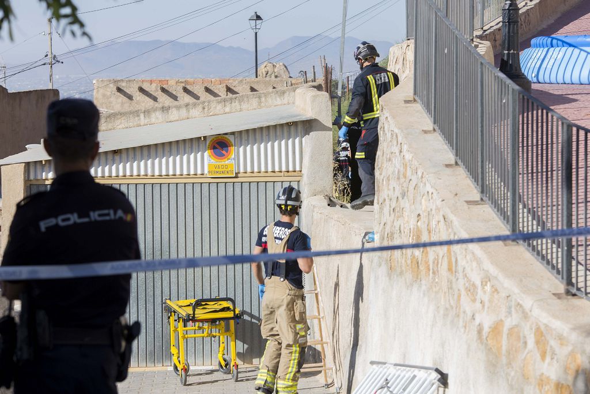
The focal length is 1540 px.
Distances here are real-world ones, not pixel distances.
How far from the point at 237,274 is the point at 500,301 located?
60.7 ft

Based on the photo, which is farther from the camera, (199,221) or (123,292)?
(199,221)

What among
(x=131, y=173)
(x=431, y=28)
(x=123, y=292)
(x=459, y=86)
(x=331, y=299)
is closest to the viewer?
(x=123, y=292)

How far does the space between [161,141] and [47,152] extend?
797 inches

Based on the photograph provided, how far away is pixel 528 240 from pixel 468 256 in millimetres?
385

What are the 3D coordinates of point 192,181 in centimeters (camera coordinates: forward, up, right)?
(2702, 27, -180)

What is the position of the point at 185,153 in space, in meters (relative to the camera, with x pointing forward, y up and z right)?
(26.81, 0.76, -1.90)

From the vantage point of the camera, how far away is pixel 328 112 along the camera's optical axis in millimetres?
26234

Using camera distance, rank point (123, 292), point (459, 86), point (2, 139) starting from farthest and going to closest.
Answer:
point (2, 139)
point (459, 86)
point (123, 292)

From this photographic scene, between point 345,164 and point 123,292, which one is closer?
point 123,292

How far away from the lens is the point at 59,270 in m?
5.31

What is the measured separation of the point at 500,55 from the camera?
27219 millimetres

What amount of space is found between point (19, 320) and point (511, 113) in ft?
16.4

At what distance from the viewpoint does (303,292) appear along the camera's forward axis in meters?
18.0

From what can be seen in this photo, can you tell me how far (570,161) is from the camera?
28.0 ft

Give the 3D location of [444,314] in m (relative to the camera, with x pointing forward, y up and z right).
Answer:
(10.62, -0.81, 1.03)

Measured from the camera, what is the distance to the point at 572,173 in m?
8.73

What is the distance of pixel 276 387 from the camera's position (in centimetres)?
1844

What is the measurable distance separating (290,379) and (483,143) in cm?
687

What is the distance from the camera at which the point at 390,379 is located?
1191 cm

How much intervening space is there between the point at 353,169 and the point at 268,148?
14.9 ft

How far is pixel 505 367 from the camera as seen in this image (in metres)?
8.42

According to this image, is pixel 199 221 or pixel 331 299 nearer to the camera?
pixel 331 299
